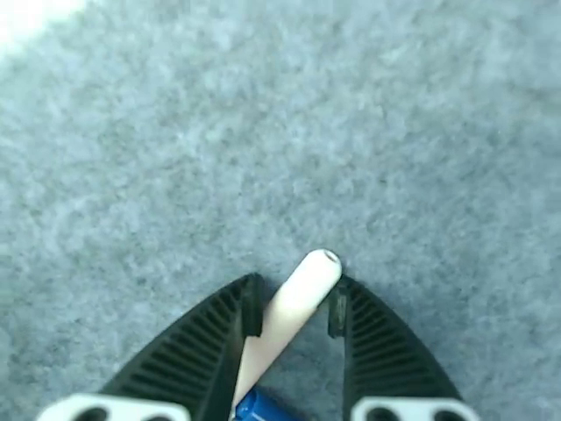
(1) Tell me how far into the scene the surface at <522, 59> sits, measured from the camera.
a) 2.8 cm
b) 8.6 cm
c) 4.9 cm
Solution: b
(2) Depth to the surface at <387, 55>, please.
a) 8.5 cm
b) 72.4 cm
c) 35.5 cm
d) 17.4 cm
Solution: a
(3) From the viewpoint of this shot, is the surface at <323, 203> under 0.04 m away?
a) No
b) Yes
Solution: a
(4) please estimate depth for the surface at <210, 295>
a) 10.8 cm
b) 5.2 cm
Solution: a
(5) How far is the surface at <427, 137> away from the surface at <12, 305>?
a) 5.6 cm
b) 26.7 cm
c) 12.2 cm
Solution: c
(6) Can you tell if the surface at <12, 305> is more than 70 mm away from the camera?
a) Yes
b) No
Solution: a
